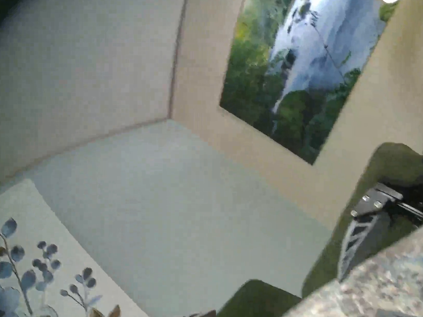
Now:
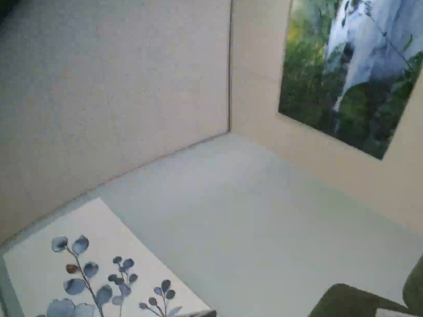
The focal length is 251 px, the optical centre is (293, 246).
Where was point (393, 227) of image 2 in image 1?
[319, 228]
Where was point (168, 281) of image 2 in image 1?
[89, 270]
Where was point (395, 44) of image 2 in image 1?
[334, 57]
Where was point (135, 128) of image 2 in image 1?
[72, 109]
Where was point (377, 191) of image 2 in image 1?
[307, 194]
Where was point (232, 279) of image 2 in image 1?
[156, 270]
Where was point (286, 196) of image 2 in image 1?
[219, 190]
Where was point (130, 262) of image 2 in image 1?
[54, 248]
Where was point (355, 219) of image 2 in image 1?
[284, 219]
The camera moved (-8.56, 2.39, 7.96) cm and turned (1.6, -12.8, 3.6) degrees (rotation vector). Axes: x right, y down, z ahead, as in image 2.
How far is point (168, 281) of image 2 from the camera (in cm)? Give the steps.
In image 1: (89, 270)
Lens distortion: too large to triangulate
Depth by eye ≈ 105.7 cm
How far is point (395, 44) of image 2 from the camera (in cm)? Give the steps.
In image 1: (334, 57)
Lens distortion: too large to triangulate
Depth by eye ≈ 107.3 cm
